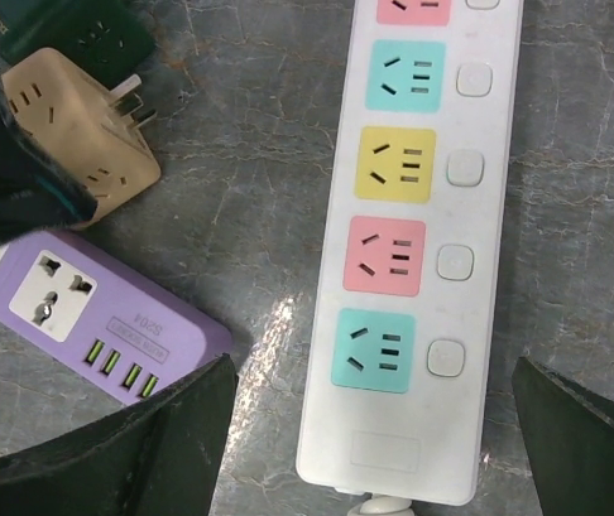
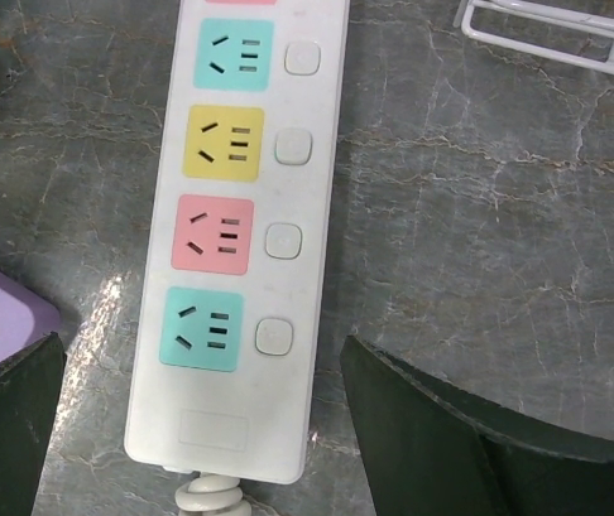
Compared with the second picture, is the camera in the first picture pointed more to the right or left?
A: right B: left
B: left
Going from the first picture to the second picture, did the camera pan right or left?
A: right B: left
A: right
